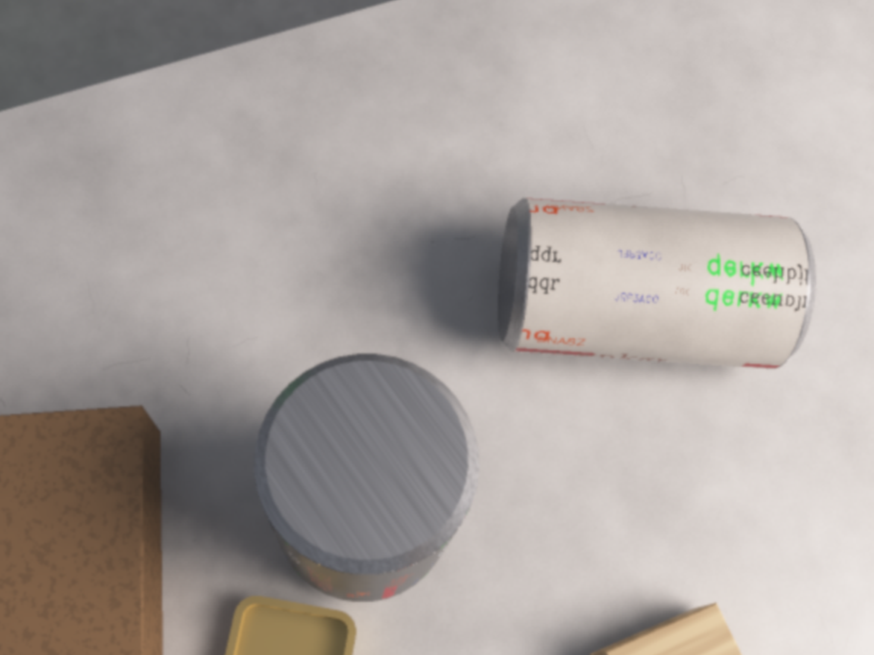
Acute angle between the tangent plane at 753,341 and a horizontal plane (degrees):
63°
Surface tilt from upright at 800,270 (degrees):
84°
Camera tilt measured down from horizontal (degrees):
69°
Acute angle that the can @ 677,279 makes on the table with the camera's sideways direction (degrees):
2°
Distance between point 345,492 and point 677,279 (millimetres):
168 millimeters
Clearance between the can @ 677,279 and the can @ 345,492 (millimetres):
53 millimeters
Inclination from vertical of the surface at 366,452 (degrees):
90°
